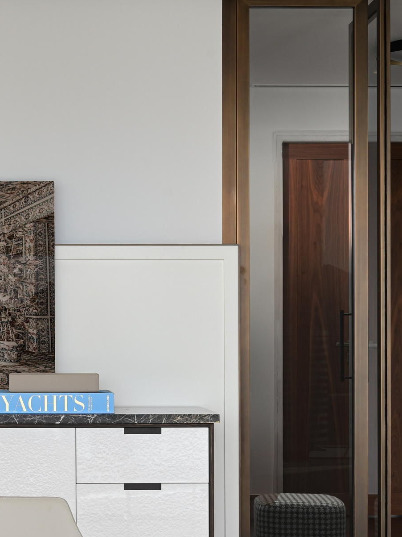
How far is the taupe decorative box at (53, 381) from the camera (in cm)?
477.5
